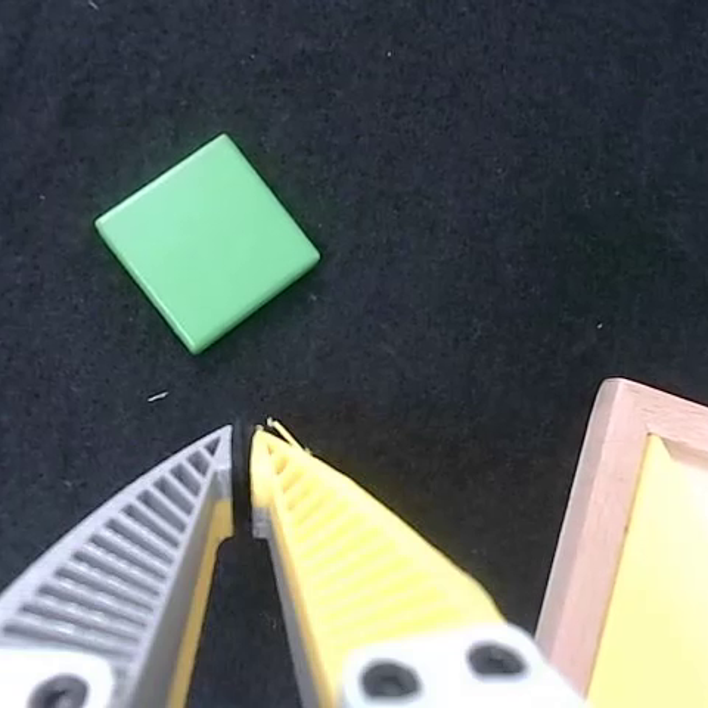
is the green square thinner than 2 cm across
no
distance from camera to the green square?
14.4 cm
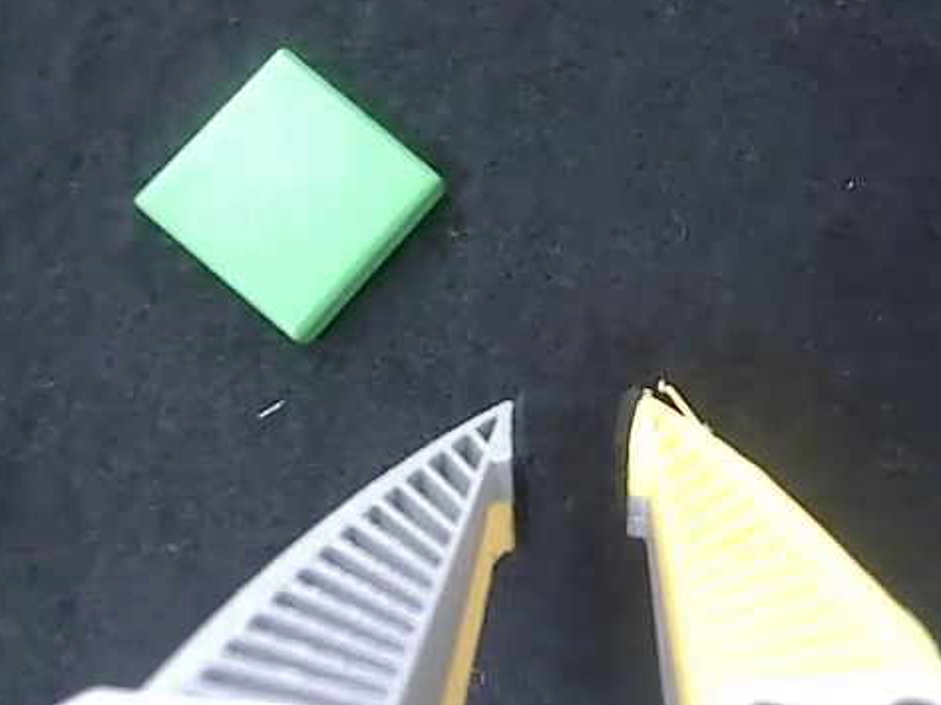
distance from camera to the green square?
14.0 cm
